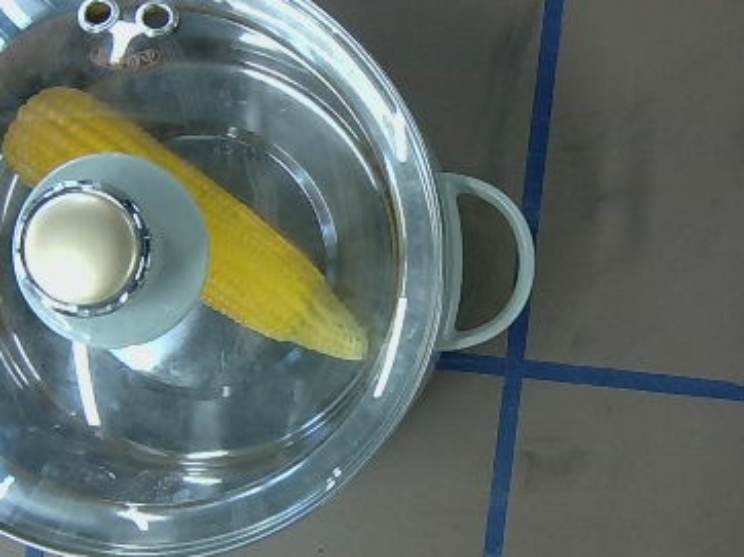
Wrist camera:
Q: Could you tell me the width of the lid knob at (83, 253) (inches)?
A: 1.6
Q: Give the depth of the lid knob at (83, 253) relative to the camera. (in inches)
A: 12.0
